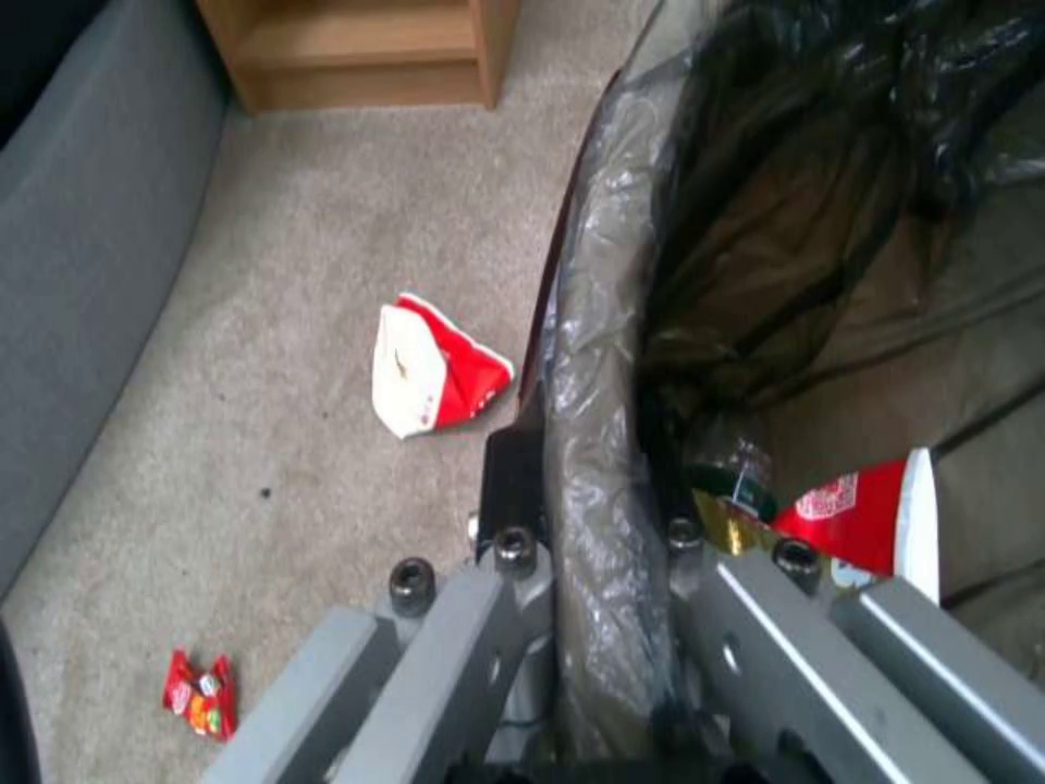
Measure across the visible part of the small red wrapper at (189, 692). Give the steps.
Real size ≈ 6.4 cm
Opposite edges: (163, 688), (237, 701)
Size in pixels = √((237 − 163)² + (701 − 688)²) = 75 px
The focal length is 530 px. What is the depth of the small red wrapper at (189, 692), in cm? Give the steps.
Depth = focal length × real size / size in pixels = 530 × 6.4 / 75 = 45.2 cm
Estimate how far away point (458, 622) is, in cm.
8.4
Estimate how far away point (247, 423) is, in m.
0.558
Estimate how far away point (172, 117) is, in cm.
66.2
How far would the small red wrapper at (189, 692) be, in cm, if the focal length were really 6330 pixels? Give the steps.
Depth = focal length × real size / size in pixels = 6330 × 6.4 / 75 = 540.2 cm
